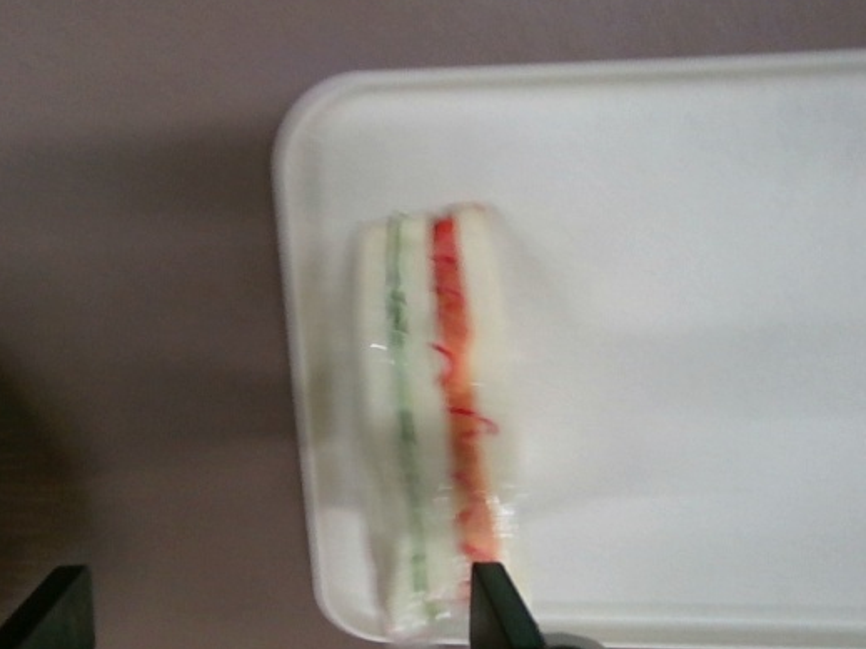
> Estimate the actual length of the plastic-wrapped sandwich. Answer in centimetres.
15.3 cm
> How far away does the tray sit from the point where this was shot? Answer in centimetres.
24.3 cm
